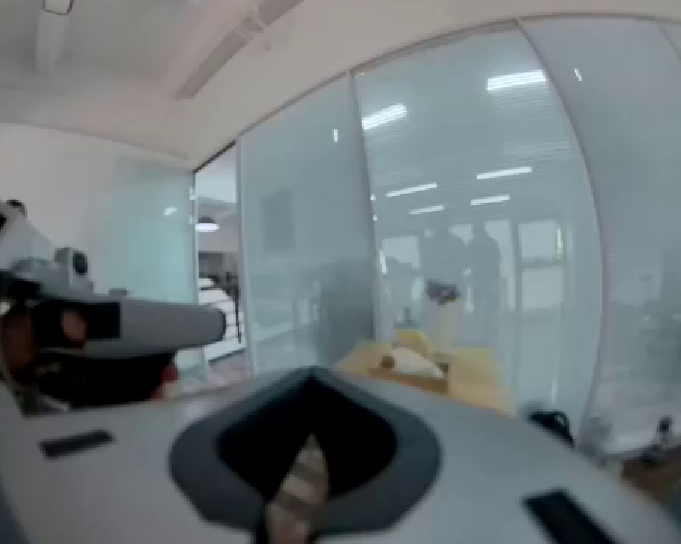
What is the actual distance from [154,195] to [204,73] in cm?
167.0

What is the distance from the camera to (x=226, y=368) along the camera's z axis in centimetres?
226.4

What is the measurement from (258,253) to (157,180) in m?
1.592

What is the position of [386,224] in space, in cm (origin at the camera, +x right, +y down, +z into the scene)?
(23.8, -23.7, 113.7)

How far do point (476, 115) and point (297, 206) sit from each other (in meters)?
1.121

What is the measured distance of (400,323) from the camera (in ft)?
2.774

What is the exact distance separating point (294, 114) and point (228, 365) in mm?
2611

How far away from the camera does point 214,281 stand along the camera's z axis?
2.652m

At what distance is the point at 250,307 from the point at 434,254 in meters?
1.338

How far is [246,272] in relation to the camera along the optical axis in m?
1.667

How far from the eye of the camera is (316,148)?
1323 millimetres

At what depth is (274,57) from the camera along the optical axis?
1500mm

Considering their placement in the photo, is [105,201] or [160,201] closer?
[105,201]

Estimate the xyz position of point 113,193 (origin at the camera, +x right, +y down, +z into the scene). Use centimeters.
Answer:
(-213.6, -74.4, 143.6)

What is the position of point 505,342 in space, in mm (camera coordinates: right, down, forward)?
(722, 309, 881)

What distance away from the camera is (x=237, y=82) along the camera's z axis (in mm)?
1760

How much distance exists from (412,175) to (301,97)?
104.8 cm

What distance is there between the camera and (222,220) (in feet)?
8.952

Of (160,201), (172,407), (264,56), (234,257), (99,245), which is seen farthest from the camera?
(234,257)

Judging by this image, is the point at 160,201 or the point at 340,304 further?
the point at 160,201

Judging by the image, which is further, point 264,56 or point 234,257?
point 234,257

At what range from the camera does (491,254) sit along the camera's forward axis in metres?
0.904

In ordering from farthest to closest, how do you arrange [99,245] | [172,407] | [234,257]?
[234,257], [99,245], [172,407]
